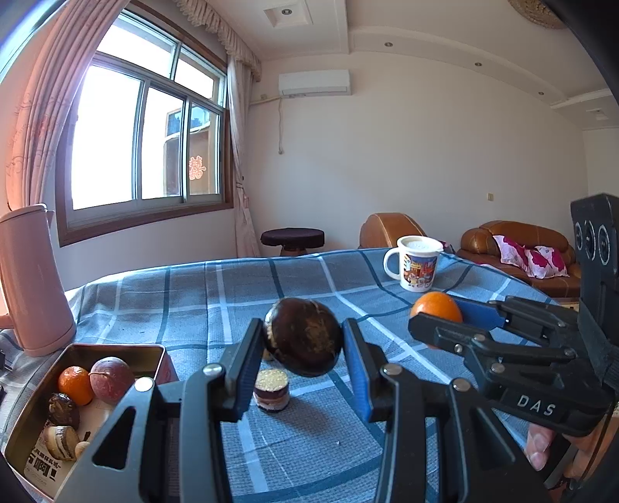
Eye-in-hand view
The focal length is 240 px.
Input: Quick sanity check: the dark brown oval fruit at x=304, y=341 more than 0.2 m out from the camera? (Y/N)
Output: N
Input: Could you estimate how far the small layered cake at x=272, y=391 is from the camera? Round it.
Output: ~18 cm
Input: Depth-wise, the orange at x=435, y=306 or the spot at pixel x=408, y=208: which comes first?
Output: The orange at x=435, y=306
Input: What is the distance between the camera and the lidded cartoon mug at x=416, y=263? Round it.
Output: ~43 cm
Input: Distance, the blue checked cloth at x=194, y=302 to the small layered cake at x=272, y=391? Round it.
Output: ~26 cm
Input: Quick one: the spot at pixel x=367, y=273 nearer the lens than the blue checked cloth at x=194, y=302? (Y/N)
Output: N
